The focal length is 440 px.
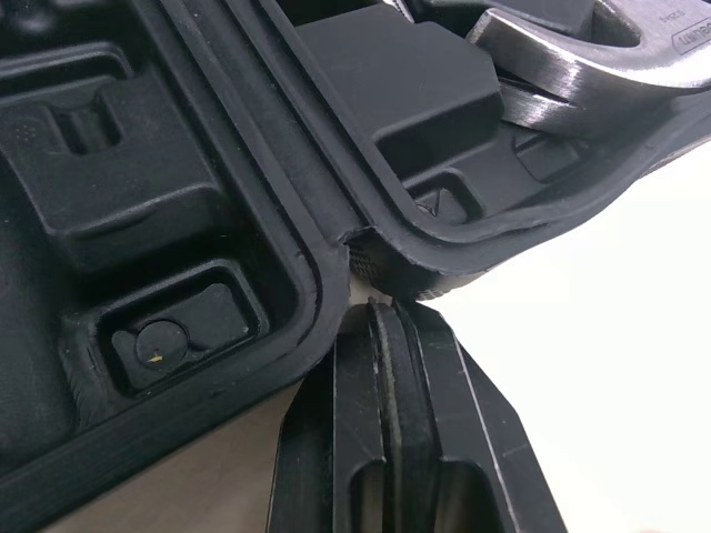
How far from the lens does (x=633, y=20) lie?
0.119 m

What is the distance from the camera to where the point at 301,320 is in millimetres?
70

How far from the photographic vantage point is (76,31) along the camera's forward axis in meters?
0.096

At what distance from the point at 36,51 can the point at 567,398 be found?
147mm

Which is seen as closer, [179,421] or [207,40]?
[179,421]

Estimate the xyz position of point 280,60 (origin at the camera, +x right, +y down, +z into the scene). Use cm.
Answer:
(-1.6, -4.3, 9.0)

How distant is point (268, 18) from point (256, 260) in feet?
0.177

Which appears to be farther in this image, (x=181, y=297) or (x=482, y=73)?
(x=482, y=73)

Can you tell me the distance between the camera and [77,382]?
0.240ft

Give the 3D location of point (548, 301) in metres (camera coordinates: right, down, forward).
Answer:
(0.050, 0.009, 0.113)

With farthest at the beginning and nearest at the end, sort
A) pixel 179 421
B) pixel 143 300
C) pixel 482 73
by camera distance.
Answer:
pixel 482 73
pixel 143 300
pixel 179 421

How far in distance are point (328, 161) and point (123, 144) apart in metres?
0.041

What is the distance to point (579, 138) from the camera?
0.390 feet

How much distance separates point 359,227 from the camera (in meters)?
0.077

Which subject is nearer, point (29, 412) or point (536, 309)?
point (29, 412)

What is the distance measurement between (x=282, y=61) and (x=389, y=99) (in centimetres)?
2.4

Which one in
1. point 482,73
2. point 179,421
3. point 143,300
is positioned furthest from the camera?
point 482,73

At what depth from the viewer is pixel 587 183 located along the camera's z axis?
101mm

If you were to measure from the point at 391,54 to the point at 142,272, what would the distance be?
7.4cm

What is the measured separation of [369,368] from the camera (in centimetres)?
6.5

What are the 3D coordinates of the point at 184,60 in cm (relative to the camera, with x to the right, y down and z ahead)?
(-3.5, -4.3, 8.9)

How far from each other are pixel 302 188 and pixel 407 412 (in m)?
0.043

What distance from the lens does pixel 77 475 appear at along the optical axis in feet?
0.183
